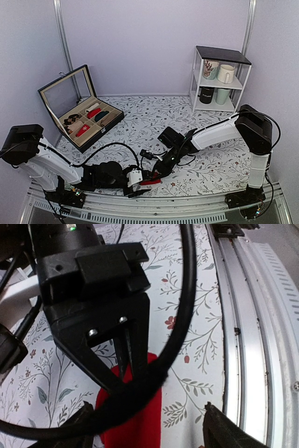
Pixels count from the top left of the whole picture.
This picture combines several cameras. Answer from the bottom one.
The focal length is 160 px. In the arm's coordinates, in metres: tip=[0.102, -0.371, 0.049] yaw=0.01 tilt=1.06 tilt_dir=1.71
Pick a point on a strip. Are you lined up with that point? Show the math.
Strip: at (138, 431)
Where the gripper would land if lowered straight down: (154, 416)
Gap right in the picture ~ -0.012 m
Gap up in the picture ~ -0.012 m
Picture right, in the arm's axes = (cos(yaw), sin(yaw)) = (cos(0.01), sin(0.01)) = (1.000, 0.010)
Picture up, in the arm's axes = (-sin(yaw), cos(yaw)) = (-0.010, 1.000)
Move = gap right * picture right + gap up * picture up = -0.012 * (1.000, 0.010) + (-0.012) * (-0.010, 1.000) = (-0.012, -0.012) m
Target = tip + move = (0.102, -0.371) + (-0.012, -0.012) = (0.090, -0.383) m
Length of the move = sqrt((-0.012)**2 + (-0.012)**2) = 0.017 m
Lined up (within 0.02 m)? 0.017 < 0.02, so yes
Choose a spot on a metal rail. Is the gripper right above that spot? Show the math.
Metal rail: at (252, 341)
Where the gripper would land if lowered straight down: (154, 416)
Gap right in the picture ~ 0.103 m
Gap up in the picture ~ 0.064 m
Picture right, in the arm's axes = (cos(yaw), sin(yaw)) = (cos(0.01), sin(0.01)) = (1.000, 0.010)
Picture up, in the arm's axes = (-sin(yaw), cos(yaw)) = (-0.010, 1.000)
Move = gap right * picture right + gap up * picture up = 0.103 * (1.000, 0.010) + 0.064 * (-0.010, 1.000) = (0.102, 0.065) m
Target = tip + move = (0.102, -0.371) + (0.102, 0.065) = (0.204, -0.306) m
Length of the move = sqrt(0.102**2 + 0.065**2) = 0.121 m
Lined up (within 0.02 m)? 0.121 >= 0.02, so no
